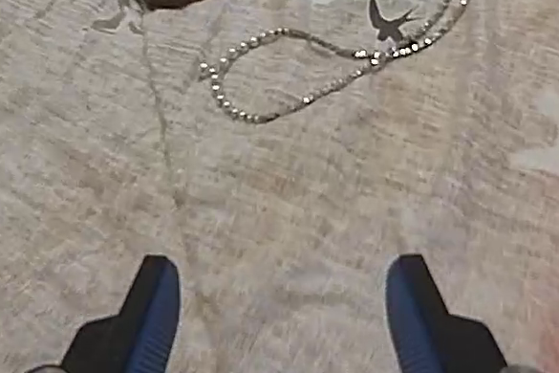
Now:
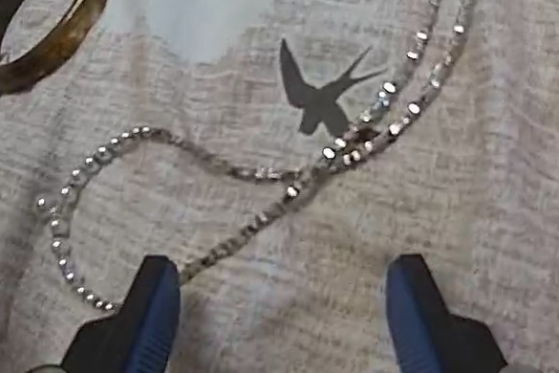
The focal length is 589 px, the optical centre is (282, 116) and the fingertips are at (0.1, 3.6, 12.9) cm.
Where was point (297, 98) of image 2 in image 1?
[377, 24]
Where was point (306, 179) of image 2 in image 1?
[381, 59]
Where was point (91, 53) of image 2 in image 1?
out of view
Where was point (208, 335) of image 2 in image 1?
[323, 123]
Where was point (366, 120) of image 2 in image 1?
[413, 37]
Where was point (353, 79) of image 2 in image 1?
[407, 19]
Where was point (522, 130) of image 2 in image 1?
[489, 47]
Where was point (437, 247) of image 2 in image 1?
[444, 90]
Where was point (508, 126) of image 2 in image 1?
[483, 44]
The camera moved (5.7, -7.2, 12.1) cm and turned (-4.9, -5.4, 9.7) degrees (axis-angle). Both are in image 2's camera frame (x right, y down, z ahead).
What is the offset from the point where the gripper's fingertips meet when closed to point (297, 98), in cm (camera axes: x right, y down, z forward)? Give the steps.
Same point in image 1: (377, 24)
Lens distortion: small
With the camera's turn undone = (377, 24) rotated by (4.9, 5.4, -9.7) degrees = (415, -51)
Disparity in y = -51 - 98 = -149 px
Pixels from centre = -51 - 116 = -167 px
Depth = (focal length * move down - pixels from centre * move ahead) / disparity = (589 * (-7.2) - (-167) * 12.1) / (-149) = (-4240.8 - (-2020.7)) / (-149) = -2220.1 / (-149) = 14.9 cm
Right of the camera = (x - centre x) * depth / focal length = (297 - 282) * 14.9 / 589 = 0.4 cm
Down from the camera = (y - centre y) * depth / focal length = (98 - 116) * 14.9 / 589 = -0.5 cm
From the fingertips = (right, down, depth) - fingertips = (0.4, -0.5, 14.9) - (0.1, 3.6, 12.9) = (0.3, -4.1, 2.0) cm
Would the fingertips close on that exact spot? no
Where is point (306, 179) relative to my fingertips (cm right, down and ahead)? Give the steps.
Same point in image 1: (381, 59)
Lens distortion: small
With the camera's turn undone = (381, 59) rotated by (4.9, 5.4, -9.7) degrees = (425, -15)
Disparity in y = -15 - 179 = -194 px
Pixels from centre = -15 - 116 = -131 px
Depth = (focal length * move down - pixels from centre * move ahead) / disparity = (589 * (-7.2) - (-131) * 12.1) / (-194) = (-4240.8 - (-1585.1)) / (-194) = -2655.7 / (-194) = 13.7 cm
Right of the camera = (x - centre x) * depth / focal length = (306 - 282) * 13.7 / 589 = 0.6 cm
Down from the camera = (y - centre y) * depth / focal length = (179 - 116) * 13.7 / 589 = 1.5 cm
From the fingertips = (right, down, depth) - fingertips = (0.6, 1.5, 13.7) - (0.1, 3.6, 12.9) = (0.5, -2.1, 0.8) cm
Would the fingertips close on that exact spot? no
